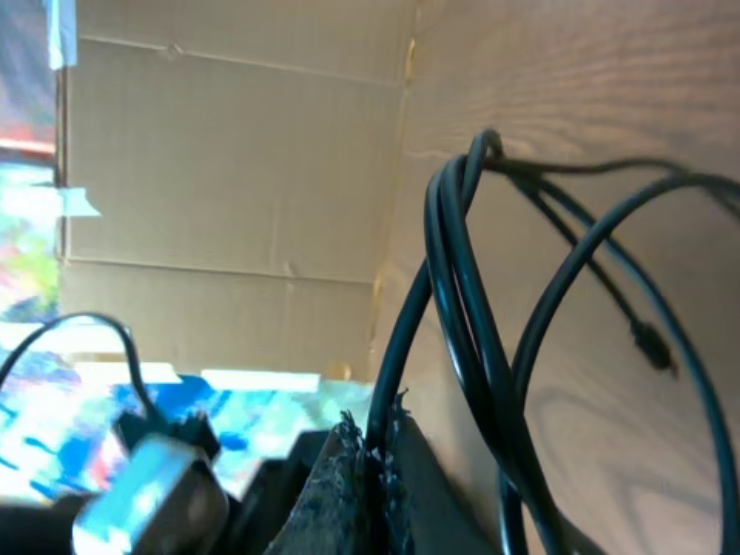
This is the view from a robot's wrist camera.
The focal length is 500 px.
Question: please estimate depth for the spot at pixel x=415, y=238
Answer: That's 810mm.

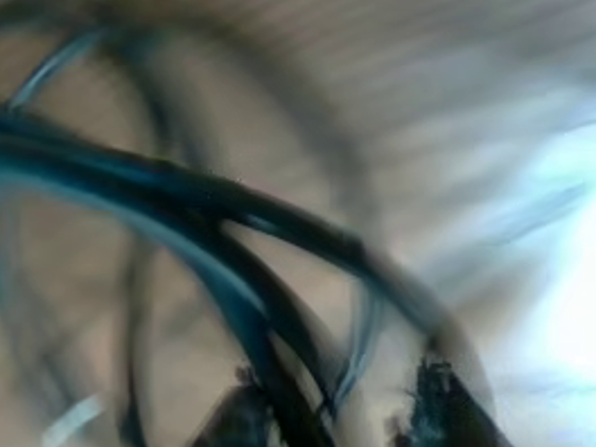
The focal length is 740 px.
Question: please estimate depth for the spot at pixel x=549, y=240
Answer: That's 187mm.

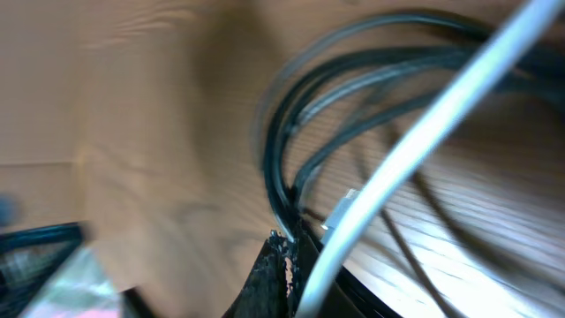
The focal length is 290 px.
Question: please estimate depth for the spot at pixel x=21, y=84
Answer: That's 581mm.

